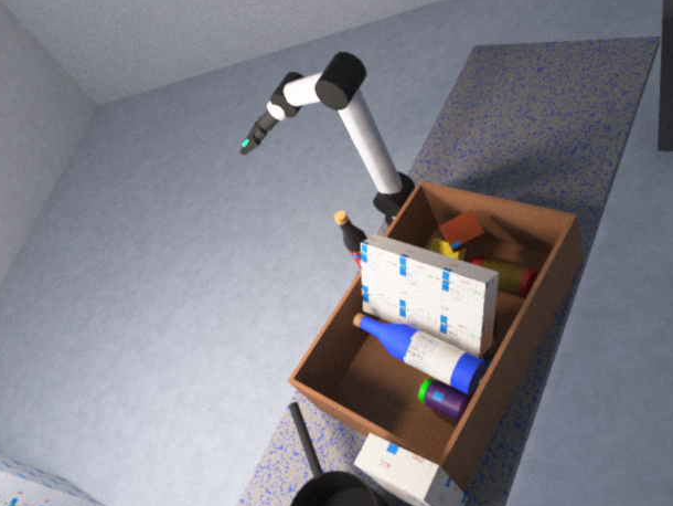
Operator: what is distance of the bottle located at column 427, row 354 to the camera
(in metres) Leave out the unit.
Robot: 1.16
Operator: Pick the farther one: the point at column 561, row 276 or the box located at column 412, row 478.
Robot: point at column 561, row 276
Operator: Which has the lower depth value, the point at column 628, row 107 or the point at column 345, row 470?
Robot: point at column 345, row 470
Operator: the depth at the point at column 367, row 116? (in metres) Leave out the unit.
Robot: 1.31
